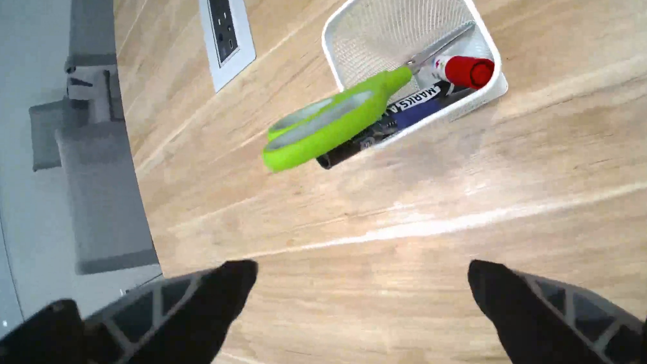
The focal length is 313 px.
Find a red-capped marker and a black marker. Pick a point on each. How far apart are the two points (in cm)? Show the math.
Red-capped marker: pixel (463, 71), depth ≈ 17.3 cm
Black marker: pixel (399, 115), depth ≈ 19.2 cm
Gap across the image ≈ 4.0 cm
Depth gap = 19.2 − 17.3 = 1.9 cm
Distance = √(gap across the image² + depth gap²) = √(4.0² + 1.9²) = 4.4 cm
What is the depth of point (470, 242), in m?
0.286
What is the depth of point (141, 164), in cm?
74.6
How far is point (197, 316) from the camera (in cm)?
7.7
